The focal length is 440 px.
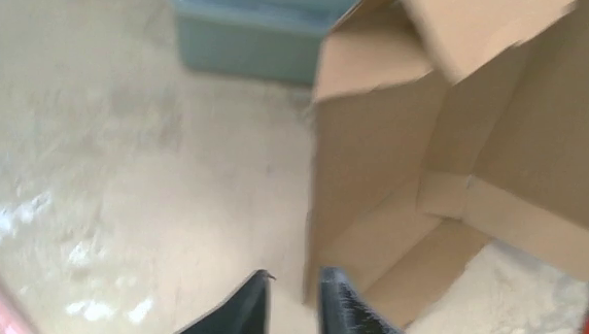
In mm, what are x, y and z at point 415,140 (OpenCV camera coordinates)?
(125, -26, 450)

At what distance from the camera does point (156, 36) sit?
527mm

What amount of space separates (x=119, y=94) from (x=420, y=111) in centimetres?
31.1

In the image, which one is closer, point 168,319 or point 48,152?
point 168,319

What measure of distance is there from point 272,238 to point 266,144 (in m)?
0.109

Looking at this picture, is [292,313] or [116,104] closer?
[292,313]

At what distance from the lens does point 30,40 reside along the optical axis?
0.487 meters

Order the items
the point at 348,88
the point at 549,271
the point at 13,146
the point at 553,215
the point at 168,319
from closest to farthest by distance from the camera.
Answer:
the point at 348,88
the point at 168,319
the point at 13,146
the point at 553,215
the point at 549,271

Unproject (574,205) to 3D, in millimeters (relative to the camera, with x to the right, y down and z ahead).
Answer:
(303, 41, 455)

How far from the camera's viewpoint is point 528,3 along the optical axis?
0.789 ft

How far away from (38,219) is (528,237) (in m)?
0.502

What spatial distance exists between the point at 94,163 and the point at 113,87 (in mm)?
91

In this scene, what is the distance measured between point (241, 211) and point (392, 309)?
0.613 feet

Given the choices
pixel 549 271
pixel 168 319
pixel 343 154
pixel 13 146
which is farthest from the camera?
pixel 549 271

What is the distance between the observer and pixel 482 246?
0.479 meters

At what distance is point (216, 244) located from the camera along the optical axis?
0.439 m

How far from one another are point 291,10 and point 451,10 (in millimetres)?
247

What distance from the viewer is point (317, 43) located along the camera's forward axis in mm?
464

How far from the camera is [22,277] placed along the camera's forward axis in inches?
15.21

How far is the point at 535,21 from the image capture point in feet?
0.787

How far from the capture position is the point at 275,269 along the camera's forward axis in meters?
0.442

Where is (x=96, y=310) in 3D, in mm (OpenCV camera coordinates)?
(-173, 126, 389)

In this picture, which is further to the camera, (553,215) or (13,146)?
(553,215)
